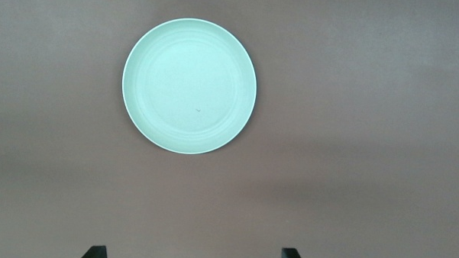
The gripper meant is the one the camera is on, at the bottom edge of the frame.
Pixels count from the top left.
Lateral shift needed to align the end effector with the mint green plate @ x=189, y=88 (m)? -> It's 0.033 meters to the left.
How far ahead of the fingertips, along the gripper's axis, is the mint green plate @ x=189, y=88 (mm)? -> About 371 millimeters.
